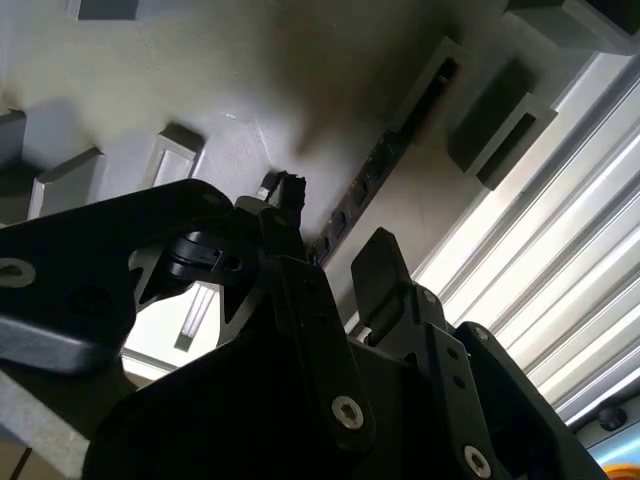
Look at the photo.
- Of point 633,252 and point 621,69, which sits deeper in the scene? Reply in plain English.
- Between point 633,252 and point 621,69, the more distant from the lens is point 633,252.
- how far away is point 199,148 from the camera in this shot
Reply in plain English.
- Point 199,148 has a depth from the camera of 17.1 centimeters.
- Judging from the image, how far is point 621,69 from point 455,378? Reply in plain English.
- The segment joining point 621,69 and point 455,378 has a length of 15.6 centimeters.
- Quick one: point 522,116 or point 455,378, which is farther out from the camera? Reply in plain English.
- Comparing how far point 455,378 and point 522,116 are from the camera, the farther is point 522,116.
